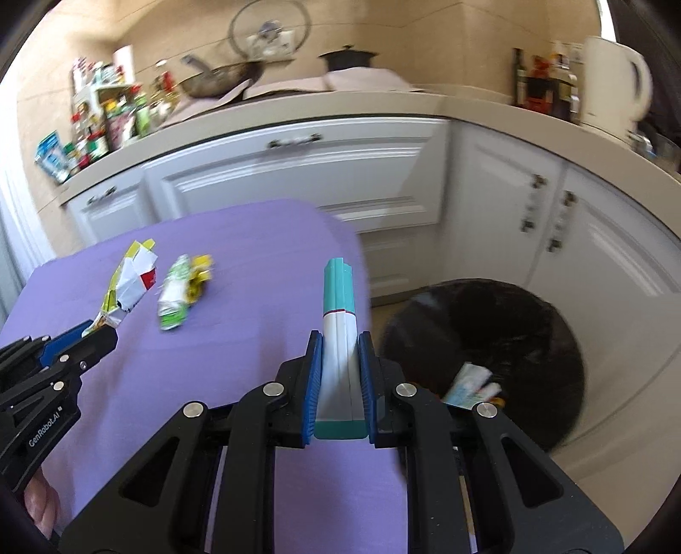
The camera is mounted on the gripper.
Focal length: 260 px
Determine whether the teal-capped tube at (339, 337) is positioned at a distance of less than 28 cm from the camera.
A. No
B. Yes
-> B
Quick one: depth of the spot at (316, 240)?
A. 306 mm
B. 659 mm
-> A
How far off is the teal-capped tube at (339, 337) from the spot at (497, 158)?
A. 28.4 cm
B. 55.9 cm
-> B
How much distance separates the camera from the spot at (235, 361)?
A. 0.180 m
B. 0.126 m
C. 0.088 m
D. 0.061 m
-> A
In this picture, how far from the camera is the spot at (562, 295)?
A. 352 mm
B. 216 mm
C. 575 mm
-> A
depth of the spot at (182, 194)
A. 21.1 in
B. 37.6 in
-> A
